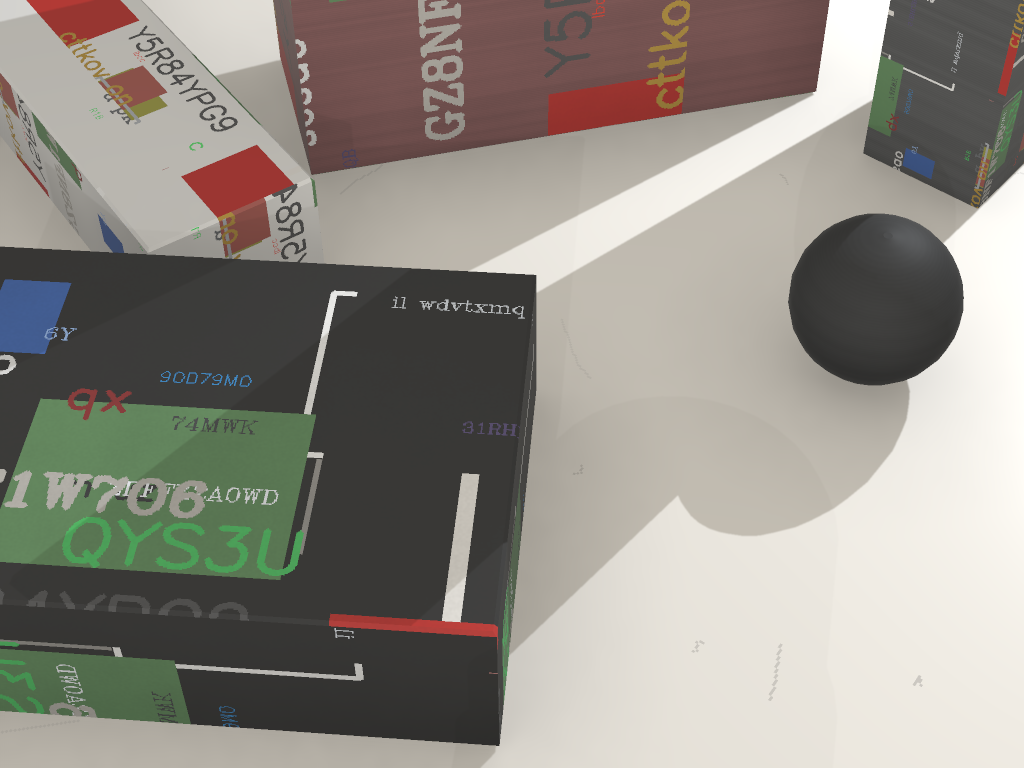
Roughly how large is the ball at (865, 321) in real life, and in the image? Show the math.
Real size ≈ 4.2 cm
Opposite edges: (838, 376), (915, 222)
Apparent size = √((915 − 838)² + (376 − 222)²) = 172 px
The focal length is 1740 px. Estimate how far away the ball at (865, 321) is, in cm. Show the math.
Depth = focal length × real size / apparent size = 1740 × 4.2 / 172 = 42.5 cm
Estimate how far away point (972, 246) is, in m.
0.480
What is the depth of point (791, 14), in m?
0.503
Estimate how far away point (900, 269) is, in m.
0.415
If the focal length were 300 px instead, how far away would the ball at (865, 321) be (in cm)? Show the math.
Depth = focal length × real size / apparent size = 300 × 4.2 / 172 = 7.3 cm
